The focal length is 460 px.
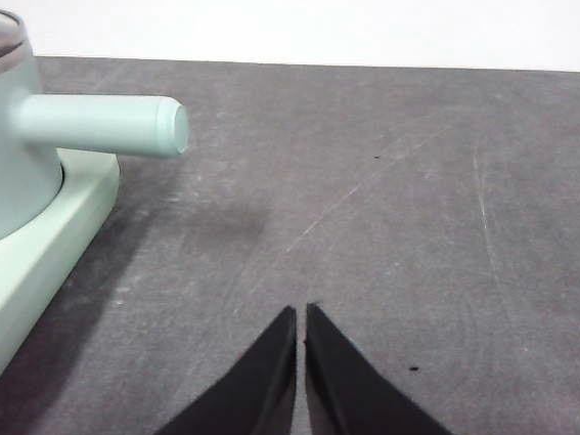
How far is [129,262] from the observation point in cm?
31.5

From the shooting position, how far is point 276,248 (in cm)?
33.1

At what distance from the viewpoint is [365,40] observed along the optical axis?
0.656 meters

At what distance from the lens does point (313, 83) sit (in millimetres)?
615

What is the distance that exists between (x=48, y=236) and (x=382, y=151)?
31.1 centimetres

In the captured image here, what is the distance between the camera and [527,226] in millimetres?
355

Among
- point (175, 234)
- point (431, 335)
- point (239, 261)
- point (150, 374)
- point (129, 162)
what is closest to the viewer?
point (150, 374)

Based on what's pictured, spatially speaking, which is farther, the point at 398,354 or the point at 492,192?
the point at 492,192

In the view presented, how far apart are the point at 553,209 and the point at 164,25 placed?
0.559m

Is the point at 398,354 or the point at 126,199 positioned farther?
the point at 126,199

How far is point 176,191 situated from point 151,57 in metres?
0.386

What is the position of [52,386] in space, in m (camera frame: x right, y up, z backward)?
(-0.119, -0.085, -0.237)

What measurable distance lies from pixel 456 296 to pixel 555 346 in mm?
60

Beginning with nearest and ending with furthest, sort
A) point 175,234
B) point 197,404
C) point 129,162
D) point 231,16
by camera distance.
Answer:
point 197,404
point 175,234
point 129,162
point 231,16

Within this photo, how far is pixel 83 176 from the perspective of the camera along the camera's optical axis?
0.297m

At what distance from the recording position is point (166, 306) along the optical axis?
0.928ft

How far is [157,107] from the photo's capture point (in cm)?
22.7

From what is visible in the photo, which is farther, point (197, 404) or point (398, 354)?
point (398, 354)

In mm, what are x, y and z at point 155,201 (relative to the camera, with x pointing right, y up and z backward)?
(-109, 13, -377)

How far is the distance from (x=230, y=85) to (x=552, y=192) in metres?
0.397

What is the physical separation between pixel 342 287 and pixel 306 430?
0.100m

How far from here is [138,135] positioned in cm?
22.9

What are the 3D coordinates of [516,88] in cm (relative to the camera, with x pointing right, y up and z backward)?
(30.1, 17.2, -60.9)
